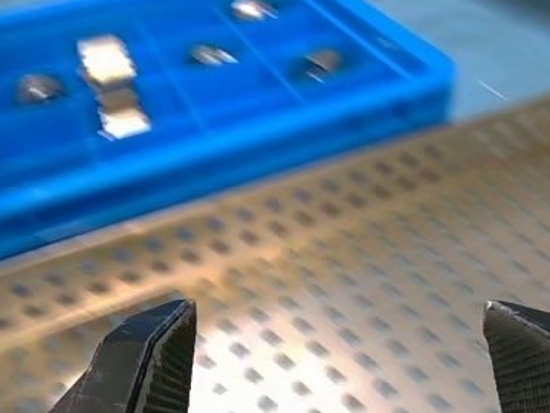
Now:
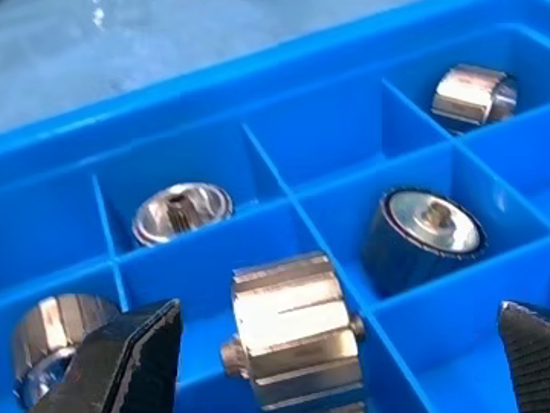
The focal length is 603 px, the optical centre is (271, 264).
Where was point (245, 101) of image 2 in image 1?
[132, 4]
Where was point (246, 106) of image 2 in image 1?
[133, 7]
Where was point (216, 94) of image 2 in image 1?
out of view
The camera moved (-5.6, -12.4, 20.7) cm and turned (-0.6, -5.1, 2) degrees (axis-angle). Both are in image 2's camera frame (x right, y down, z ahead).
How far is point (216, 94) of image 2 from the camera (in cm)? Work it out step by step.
Same point in image 1: out of view, so can't triangulate
Depth: about 20.5 cm
